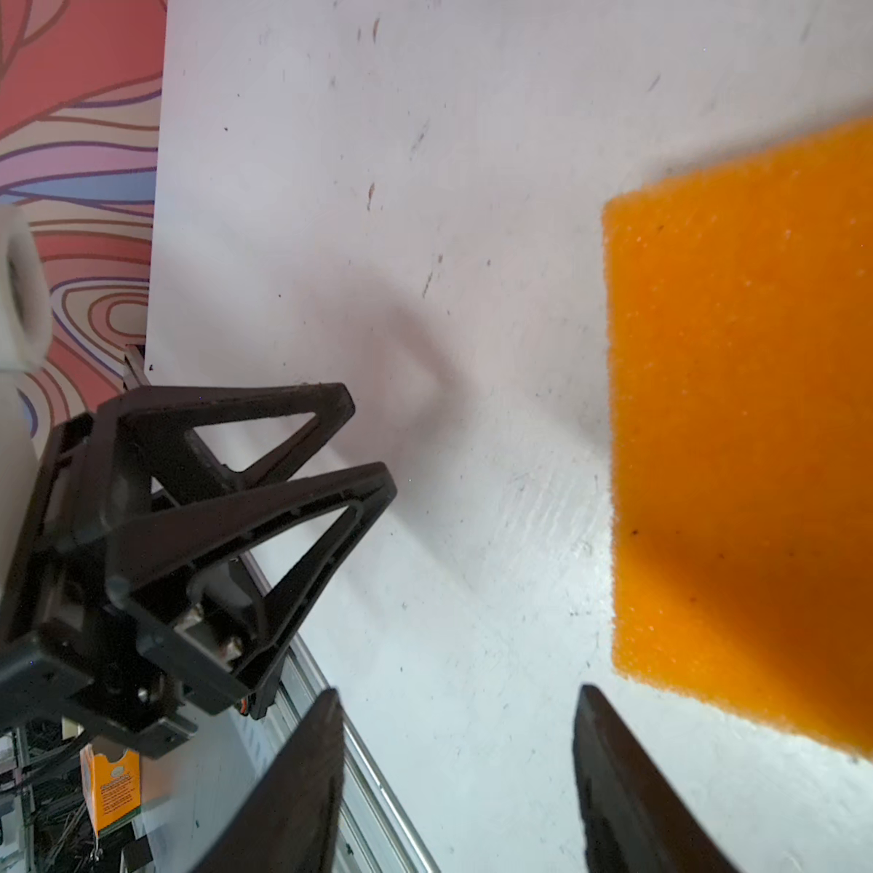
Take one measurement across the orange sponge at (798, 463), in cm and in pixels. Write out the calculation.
Physical size ≈ 13.0 cm
Edges: (792, 729), (806, 139)
Apparent size = √((806 - 792)² + (729 - 139)²) = 590 px
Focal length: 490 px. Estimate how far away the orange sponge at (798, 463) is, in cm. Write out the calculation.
Depth = focal length × physical size / apparent size = 490 × 13.0 / 590 = 10.8 cm
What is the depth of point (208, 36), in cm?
33.8
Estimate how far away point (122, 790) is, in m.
0.595
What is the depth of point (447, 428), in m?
0.197
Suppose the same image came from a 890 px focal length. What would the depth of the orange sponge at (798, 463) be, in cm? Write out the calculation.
Depth = focal length × physical size / apparent size = 890 × 13.0 / 590 = 19.6 cm
